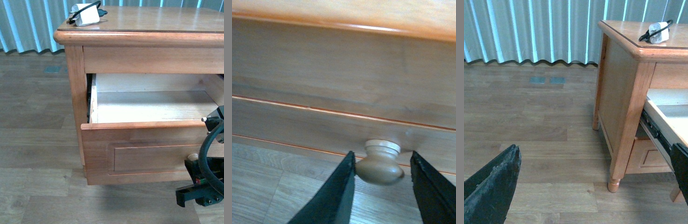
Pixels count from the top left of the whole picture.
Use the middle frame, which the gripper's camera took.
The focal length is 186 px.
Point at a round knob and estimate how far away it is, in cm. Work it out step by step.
Location: (379, 164)
Endpoints: (379, 139), (379, 184)
Size in pixels = 184 - 139 = 45 px
Physical size ≈ 2.1 cm
Depth = focal length × physical size / size in pixels = 186 × 2.1 / 45 = 8.7 cm
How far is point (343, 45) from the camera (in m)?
0.052
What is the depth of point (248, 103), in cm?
8.1
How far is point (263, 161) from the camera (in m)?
0.437
